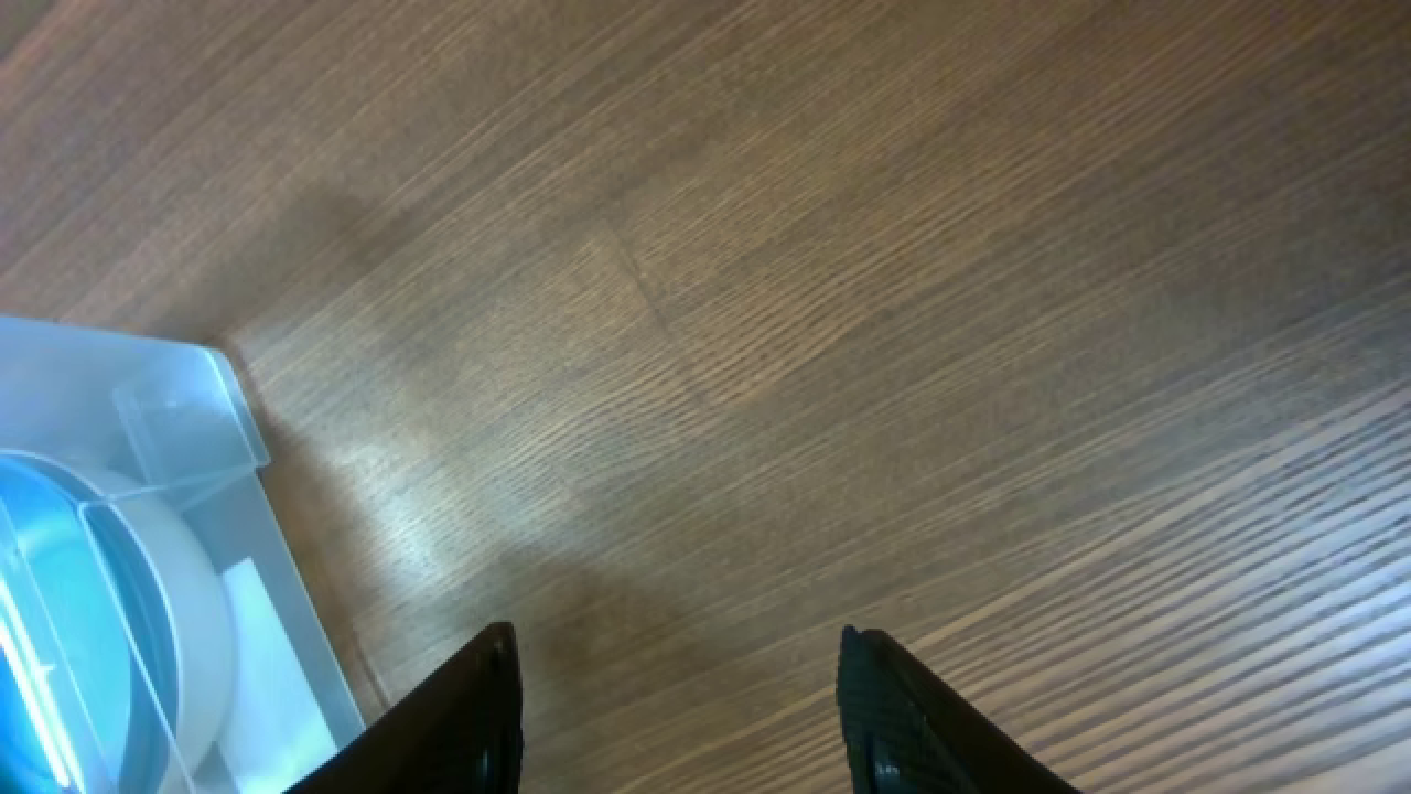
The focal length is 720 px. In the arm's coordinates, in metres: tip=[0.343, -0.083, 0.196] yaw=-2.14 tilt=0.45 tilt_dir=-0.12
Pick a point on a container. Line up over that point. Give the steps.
Container: at (173, 687)
Where the gripper would land: (805, 468)
Offset right in the image ≈ -0.259 m
Offset up in the image ≈ -0.094 m
Image right, in the arm's axes = (cos(yaw), sin(yaw)) = (cos(-2.14), sin(-2.14)) = (-0.539, -0.842)
Image up, in the arm's axes = (-sin(yaw), cos(yaw)) = (0.842, -0.539)
Move = offset right * image right + offset up * image up = -0.259 * (-0.539, -0.842) + (-0.094) * (0.842, -0.539) = (0.060, 0.269) m
Goal = tip + move = (0.343, -0.083) + (0.060, 0.269) = (0.403, 0.186) m
Length of the move = sqrt(0.060^2 + 0.269^2) = 0.276 m
Lined up before the move (within 0.02 m)? 0.276 >= 0.02, so no
